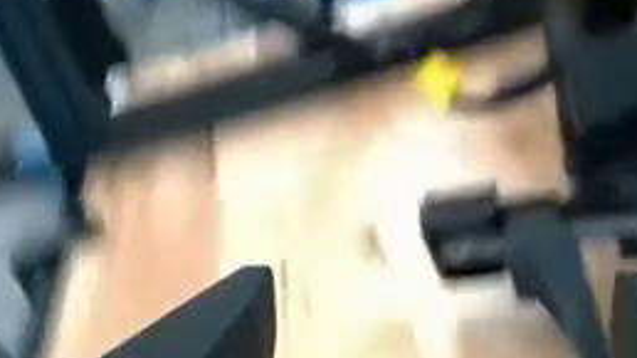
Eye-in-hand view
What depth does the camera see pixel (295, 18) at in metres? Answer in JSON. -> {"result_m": 0.597}
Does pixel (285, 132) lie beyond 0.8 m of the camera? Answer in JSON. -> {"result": false}
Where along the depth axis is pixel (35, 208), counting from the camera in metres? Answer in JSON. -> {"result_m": 0.584}
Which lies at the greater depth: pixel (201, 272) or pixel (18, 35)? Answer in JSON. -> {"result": "pixel (18, 35)"}
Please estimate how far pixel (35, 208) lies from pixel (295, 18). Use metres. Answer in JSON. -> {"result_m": 0.230}
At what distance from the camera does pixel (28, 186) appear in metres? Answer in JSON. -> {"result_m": 0.620}
